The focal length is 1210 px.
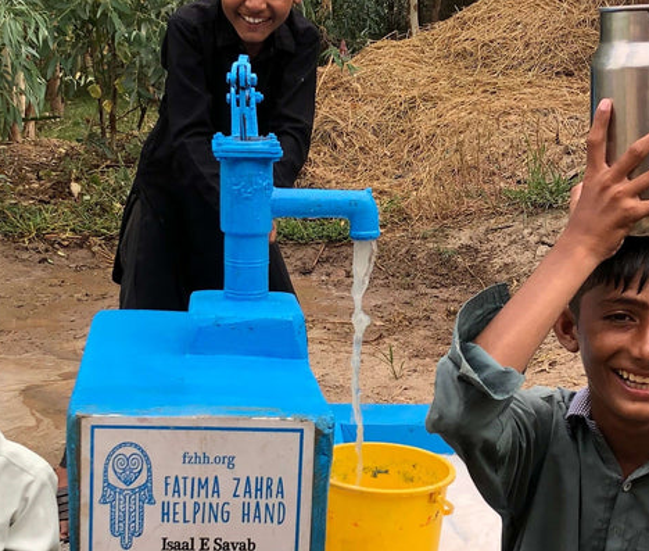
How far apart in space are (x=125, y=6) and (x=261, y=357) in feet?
14.6

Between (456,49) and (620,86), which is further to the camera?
(456,49)

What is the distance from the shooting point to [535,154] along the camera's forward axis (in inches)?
297

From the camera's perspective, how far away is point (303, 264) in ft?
21.8

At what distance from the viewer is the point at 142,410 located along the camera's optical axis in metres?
1.96

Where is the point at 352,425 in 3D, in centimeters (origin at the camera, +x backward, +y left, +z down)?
(-286, -7, 36)

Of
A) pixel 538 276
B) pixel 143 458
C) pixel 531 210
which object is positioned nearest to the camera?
pixel 538 276

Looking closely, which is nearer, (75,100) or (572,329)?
(572,329)

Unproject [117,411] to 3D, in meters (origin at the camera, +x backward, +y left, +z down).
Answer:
(-1.96, 0.33, 0.22)

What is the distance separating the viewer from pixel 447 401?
5.04ft

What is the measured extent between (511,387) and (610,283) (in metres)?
0.22

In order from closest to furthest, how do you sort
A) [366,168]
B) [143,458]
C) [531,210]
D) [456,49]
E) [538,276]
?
[538,276]
[143,458]
[531,210]
[366,168]
[456,49]

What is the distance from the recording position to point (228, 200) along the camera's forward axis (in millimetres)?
2235

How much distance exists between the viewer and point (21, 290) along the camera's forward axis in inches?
230

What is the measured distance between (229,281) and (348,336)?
2.96 meters

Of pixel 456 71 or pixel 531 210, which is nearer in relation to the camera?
pixel 531 210

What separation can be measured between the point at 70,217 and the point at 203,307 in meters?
4.89

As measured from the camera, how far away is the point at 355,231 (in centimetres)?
228

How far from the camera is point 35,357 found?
4.73m

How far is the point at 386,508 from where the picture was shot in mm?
2247

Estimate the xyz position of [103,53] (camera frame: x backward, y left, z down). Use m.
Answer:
(-7.04, 1.27, -1.28)

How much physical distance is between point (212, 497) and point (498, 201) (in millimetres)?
5535

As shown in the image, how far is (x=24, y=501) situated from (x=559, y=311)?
888 millimetres
